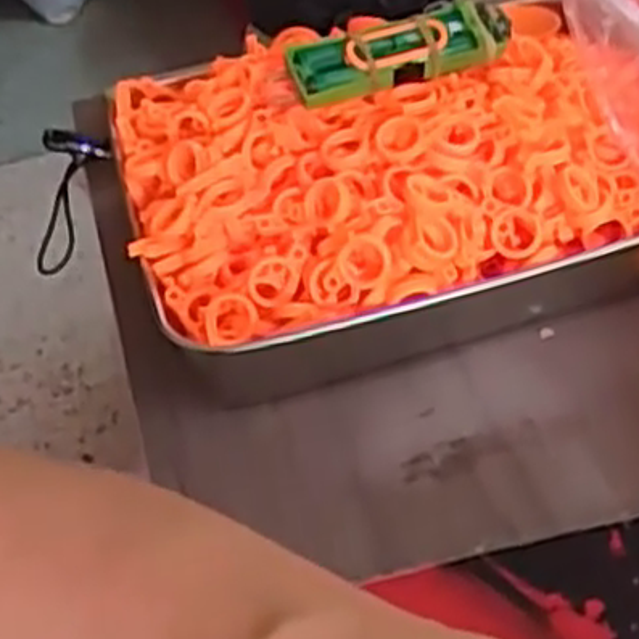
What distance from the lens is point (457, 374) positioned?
0.52m

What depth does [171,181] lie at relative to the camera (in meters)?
0.53

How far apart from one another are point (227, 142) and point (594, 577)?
0.26 m

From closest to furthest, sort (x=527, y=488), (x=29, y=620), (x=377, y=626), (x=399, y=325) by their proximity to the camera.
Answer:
1. (x=377, y=626)
2. (x=29, y=620)
3. (x=527, y=488)
4. (x=399, y=325)

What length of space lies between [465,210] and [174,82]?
8.22 inches

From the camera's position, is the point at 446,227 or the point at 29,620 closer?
the point at 29,620

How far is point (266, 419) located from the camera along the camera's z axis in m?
0.52

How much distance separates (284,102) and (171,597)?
29.6cm

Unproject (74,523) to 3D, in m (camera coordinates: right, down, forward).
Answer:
(-0.066, 0.055, 0.312)

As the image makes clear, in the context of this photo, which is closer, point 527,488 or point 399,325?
point 527,488

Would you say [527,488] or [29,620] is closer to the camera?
[29,620]

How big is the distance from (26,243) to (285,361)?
4.096ft

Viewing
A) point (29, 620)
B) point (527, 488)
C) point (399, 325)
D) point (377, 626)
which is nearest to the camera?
point (377, 626)

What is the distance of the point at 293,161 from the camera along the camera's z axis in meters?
0.52

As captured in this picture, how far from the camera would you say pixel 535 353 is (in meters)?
0.53

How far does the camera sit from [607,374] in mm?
520

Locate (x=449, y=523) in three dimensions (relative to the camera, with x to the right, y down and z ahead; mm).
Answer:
(55, 84, 464)

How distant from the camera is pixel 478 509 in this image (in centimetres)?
46.5

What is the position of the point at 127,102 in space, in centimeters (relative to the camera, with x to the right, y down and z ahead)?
(-10.7, -12.3, 61.0)

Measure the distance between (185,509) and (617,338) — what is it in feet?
0.94

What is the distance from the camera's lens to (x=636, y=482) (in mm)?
467

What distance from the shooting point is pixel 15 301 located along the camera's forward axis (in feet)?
5.43

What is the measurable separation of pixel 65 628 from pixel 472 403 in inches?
10.10
